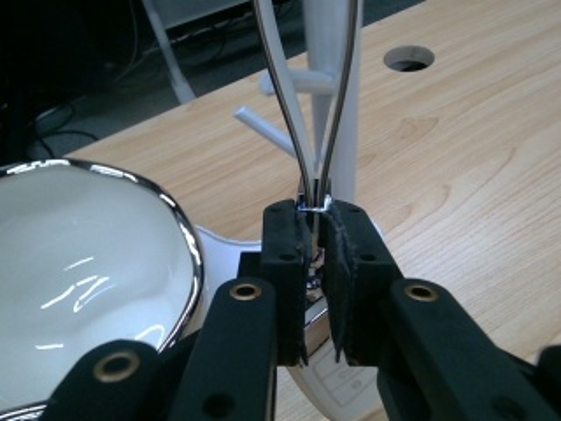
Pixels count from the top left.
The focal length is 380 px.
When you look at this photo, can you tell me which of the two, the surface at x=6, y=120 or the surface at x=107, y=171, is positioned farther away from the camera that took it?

the surface at x=6, y=120

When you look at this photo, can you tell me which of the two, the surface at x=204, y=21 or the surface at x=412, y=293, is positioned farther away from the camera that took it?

the surface at x=204, y=21

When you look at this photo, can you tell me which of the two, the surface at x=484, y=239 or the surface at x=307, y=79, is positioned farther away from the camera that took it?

the surface at x=484, y=239

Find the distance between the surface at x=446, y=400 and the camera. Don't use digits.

five centimetres

